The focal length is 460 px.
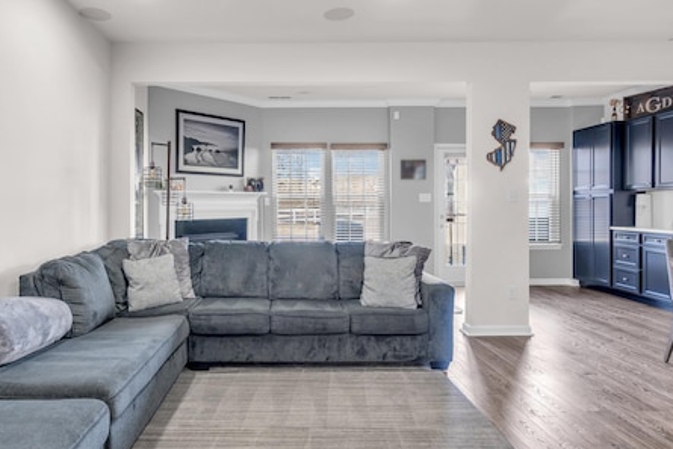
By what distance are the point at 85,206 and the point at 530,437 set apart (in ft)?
11.1

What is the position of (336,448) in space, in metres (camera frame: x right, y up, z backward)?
(-0.01, -1.08, -2.28)

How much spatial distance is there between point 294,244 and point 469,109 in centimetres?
207

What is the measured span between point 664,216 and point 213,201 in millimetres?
5680

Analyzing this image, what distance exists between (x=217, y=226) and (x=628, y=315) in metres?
4.75

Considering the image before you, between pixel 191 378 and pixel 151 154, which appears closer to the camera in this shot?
pixel 191 378

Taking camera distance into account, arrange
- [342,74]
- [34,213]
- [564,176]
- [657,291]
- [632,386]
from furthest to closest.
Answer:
[564,176], [657,291], [342,74], [632,386], [34,213]

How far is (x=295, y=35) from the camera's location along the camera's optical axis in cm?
399

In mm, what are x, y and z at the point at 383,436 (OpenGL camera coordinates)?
(223, -1075, -2418)

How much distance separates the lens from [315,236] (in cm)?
686

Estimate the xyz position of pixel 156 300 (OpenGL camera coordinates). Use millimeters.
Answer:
(-1297, -541, -3163)

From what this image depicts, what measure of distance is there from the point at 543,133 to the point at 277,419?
6192 mm

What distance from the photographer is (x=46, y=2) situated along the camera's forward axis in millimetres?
2826

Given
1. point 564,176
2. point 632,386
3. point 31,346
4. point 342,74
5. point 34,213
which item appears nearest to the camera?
point 31,346

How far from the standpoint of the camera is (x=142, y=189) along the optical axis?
181 inches

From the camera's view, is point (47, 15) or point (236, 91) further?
point (236, 91)

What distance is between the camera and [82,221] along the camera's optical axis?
344 centimetres

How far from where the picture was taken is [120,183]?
400 centimetres

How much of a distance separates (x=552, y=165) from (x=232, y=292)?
557cm

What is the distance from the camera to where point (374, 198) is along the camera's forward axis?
6920 mm

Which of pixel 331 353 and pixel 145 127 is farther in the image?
pixel 145 127

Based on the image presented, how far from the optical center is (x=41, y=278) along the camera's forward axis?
2.50 metres

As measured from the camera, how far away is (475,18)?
3794 mm
